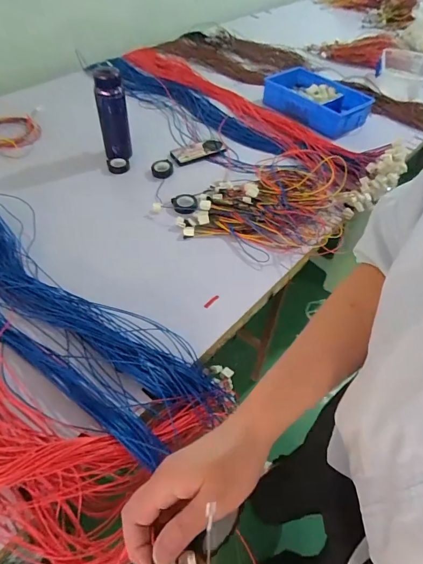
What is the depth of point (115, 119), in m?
0.96
